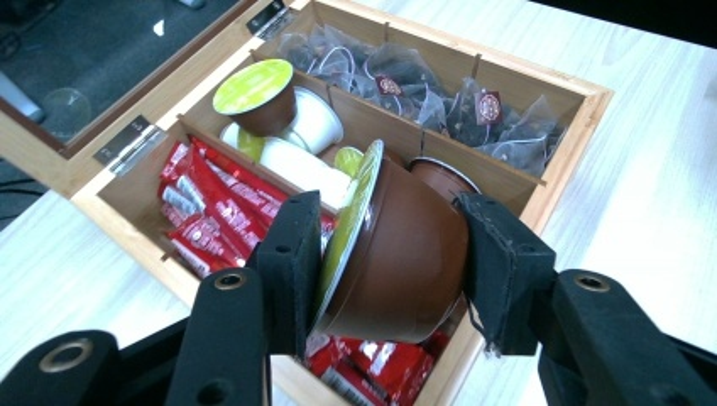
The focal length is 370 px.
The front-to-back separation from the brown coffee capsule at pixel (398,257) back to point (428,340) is 10.9 cm.
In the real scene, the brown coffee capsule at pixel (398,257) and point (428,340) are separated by 12.7 cm, point to point.
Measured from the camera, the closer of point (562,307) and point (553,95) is point (562,307).
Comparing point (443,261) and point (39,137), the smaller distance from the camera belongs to point (443,261).
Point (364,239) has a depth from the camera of 7.7 cm.
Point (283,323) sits 7.5 cm from the camera.
